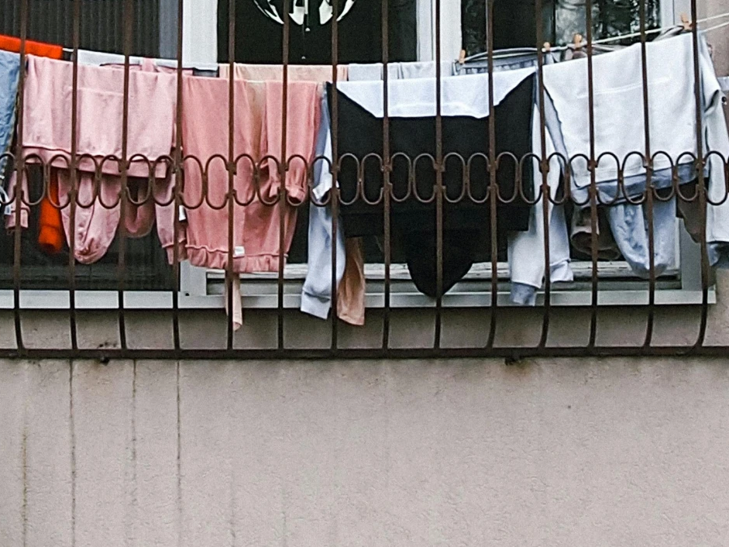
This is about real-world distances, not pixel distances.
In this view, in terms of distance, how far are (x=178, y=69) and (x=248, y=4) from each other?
1.29ft

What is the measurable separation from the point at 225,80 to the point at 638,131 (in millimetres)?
1128

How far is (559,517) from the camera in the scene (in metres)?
4.60

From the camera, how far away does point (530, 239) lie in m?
4.57

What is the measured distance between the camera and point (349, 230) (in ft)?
15.0

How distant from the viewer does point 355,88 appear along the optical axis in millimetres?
4647

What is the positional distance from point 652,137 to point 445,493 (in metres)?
1.10

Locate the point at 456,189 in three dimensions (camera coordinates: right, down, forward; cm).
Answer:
(25, -22, 456)

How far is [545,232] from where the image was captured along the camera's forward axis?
4540 millimetres

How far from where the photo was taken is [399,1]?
193 inches

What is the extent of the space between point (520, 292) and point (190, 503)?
1038 millimetres

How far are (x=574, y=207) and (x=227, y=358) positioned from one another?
1.01 meters

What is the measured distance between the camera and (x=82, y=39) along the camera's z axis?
4853 millimetres

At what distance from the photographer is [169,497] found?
181 inches

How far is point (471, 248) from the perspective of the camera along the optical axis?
4595 mm

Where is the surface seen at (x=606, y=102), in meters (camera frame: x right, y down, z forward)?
(0.65, -0.46, 4.60)

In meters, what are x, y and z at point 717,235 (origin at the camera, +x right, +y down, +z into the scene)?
(0.94, -0.10, 4.55)

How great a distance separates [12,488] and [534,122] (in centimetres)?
169
